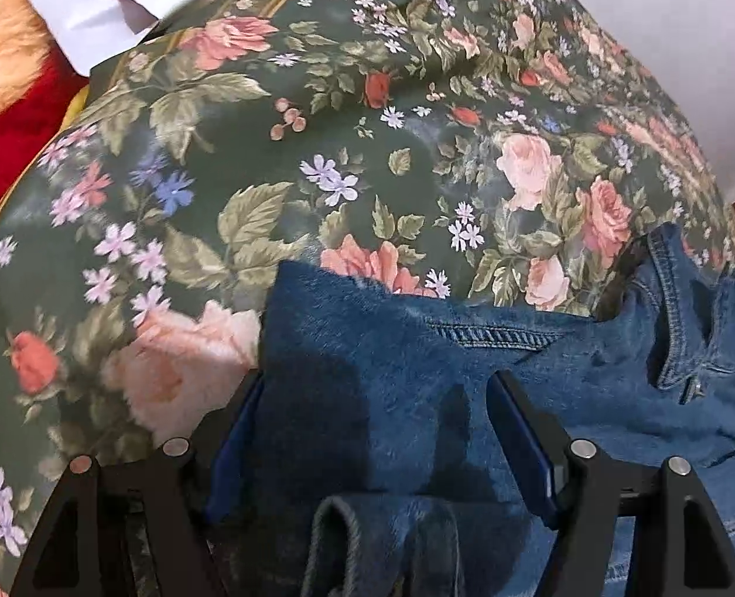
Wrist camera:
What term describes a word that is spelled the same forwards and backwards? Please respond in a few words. A palindrome
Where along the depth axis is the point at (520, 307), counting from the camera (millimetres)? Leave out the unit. 170
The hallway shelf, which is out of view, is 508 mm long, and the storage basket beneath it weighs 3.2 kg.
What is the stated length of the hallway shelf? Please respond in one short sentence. The hallway shelf is 508 mm long.
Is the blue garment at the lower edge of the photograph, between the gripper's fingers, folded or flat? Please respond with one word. Folded
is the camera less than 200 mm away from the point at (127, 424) Yes.
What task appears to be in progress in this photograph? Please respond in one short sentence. The gripper appears to be handling or folding a blue denim garment.
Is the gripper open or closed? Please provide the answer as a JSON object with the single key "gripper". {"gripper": "open"}
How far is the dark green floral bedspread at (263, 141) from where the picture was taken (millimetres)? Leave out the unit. 137
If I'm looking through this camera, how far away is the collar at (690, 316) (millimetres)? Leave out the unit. 155
